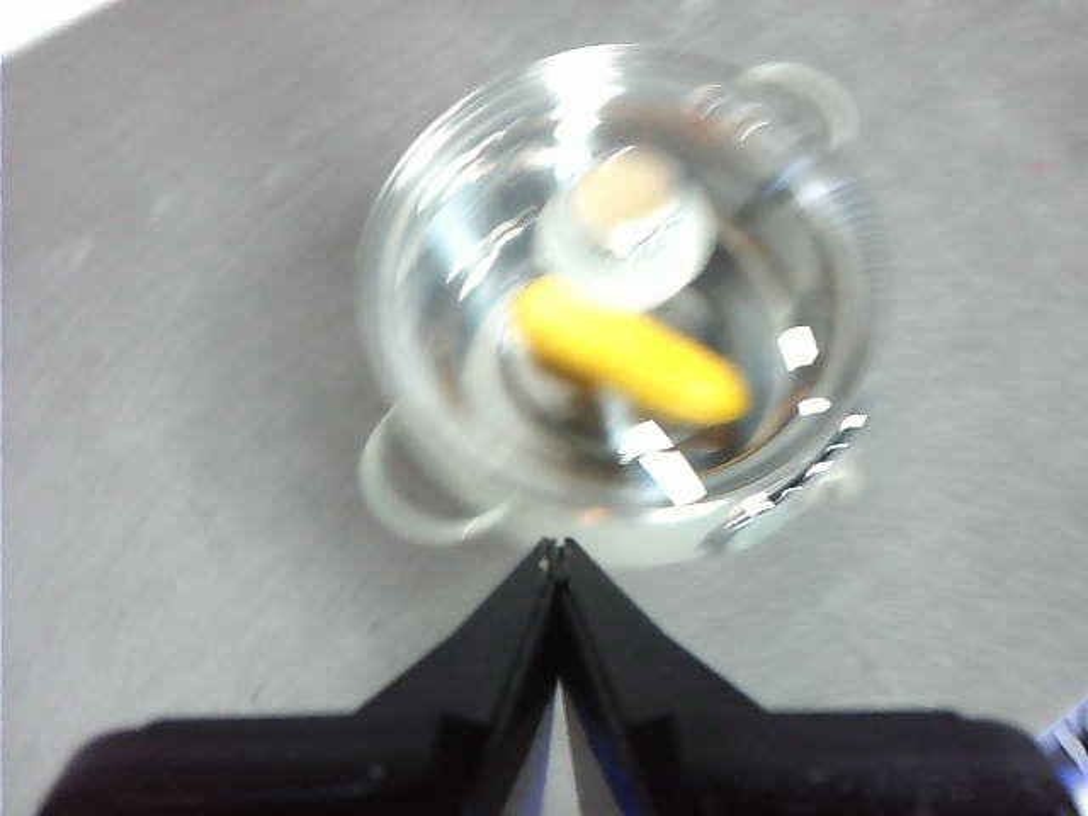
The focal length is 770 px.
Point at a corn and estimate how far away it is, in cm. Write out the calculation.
Position in the image: (599, 344)
Opposite edges: (514, 305), (749, 408)
Apparent size = √((749 − 514)² + (408 − 305)²) = 257 px
Real size ≈ 13.5 cm
Distance = focal length × real size ÷ apparent size = 770 × 13.5 ÷ 257 = 40.4 cm
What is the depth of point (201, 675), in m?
0.441
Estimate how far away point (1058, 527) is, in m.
0.438
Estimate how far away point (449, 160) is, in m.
0.379
